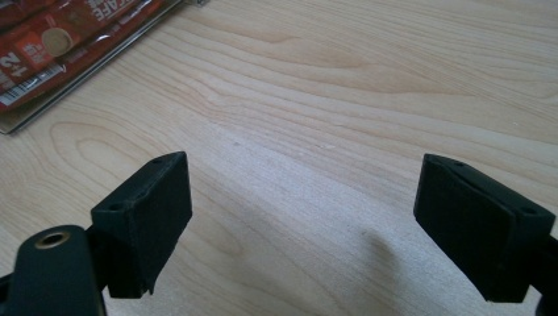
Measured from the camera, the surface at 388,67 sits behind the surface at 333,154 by 32mm.
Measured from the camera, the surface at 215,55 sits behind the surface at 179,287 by 71mm.
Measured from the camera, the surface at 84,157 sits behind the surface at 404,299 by 36mm.
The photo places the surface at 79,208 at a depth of 126mm.
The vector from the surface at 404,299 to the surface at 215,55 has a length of 163mm.
